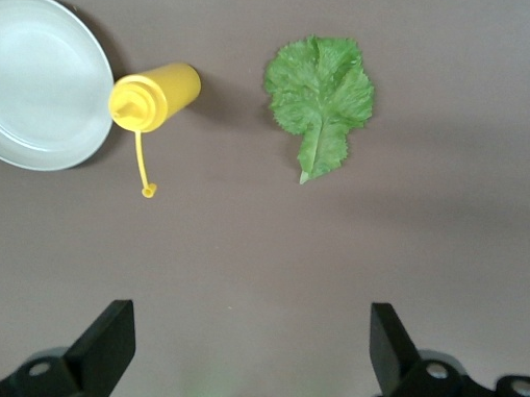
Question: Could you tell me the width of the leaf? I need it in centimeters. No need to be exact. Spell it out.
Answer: Eleven centimetres.

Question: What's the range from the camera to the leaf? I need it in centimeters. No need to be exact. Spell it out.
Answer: Forty-four centimetres.

